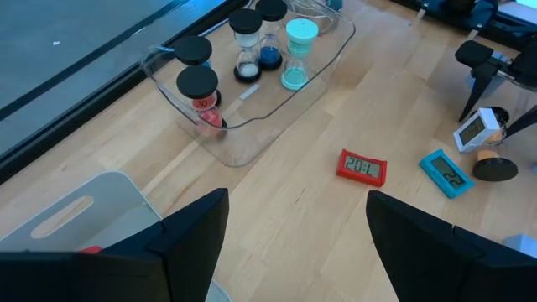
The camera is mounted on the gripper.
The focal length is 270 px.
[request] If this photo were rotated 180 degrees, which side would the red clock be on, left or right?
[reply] left
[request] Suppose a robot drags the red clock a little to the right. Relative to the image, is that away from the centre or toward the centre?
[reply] away from the centre
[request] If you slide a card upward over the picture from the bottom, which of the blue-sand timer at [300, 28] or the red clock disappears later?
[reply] the blue-sand timer
